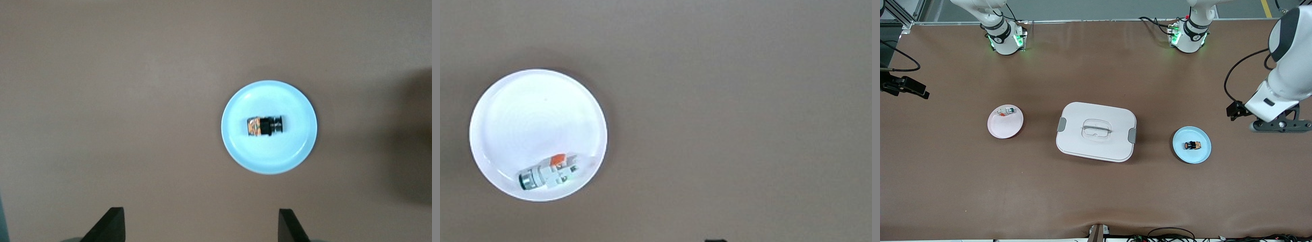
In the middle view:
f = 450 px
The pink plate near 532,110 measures 0.186 m across.
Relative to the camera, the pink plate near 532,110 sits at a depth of 0.612 m.
